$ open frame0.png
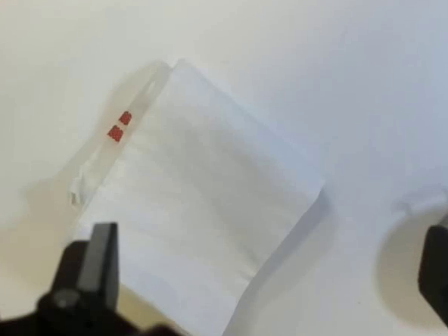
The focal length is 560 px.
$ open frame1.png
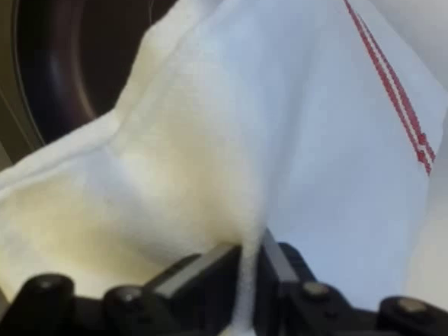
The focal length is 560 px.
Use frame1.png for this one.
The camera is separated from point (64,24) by 0.540 m.
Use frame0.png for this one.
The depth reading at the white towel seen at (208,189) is 0.432 m.
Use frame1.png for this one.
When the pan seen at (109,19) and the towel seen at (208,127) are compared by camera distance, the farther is the pan.
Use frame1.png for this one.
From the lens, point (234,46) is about 0.162 m away.
